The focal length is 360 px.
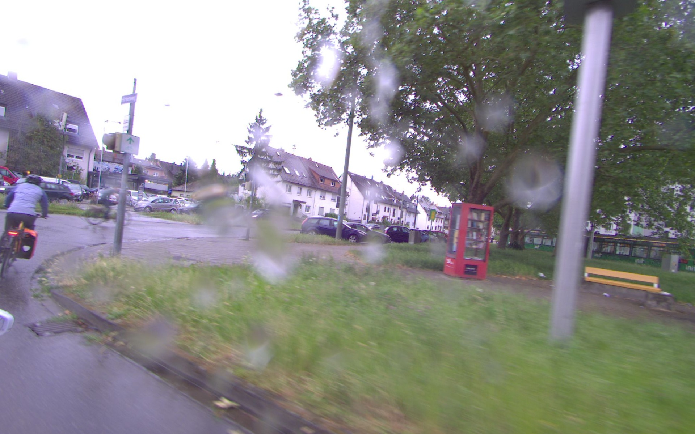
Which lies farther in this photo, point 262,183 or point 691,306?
point 262,183

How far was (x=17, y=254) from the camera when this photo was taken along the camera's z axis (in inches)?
215

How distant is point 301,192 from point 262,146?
49.6 ft

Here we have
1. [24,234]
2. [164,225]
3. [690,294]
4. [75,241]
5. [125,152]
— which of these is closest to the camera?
[24,234]

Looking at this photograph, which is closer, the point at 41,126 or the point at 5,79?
the point at 41,126

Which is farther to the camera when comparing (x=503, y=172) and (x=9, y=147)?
(x=9, y=147)

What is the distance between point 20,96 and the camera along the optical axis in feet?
149

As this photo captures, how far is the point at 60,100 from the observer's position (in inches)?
1964

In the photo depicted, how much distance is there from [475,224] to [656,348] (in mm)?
6691

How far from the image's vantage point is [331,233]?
22800mm

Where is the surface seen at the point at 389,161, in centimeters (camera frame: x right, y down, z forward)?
(263, -411, 2328)

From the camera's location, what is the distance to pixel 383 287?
557 cm

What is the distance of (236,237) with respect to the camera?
1970 centimetres

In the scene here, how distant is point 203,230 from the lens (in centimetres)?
2035

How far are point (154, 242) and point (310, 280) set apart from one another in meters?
8.94

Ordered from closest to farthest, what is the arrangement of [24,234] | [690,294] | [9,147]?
[24,234], [690,294], [9,147]

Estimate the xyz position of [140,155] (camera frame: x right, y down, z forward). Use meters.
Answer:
(-4.89, -1.61, 8.37)

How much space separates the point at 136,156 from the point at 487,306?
810cm

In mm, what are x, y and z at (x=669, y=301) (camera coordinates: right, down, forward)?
(8380, 1868, 9337)

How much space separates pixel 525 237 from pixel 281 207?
124 ft

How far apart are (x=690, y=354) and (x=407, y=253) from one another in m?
10.8

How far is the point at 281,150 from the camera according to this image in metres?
64.5

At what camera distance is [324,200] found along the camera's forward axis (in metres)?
68.7
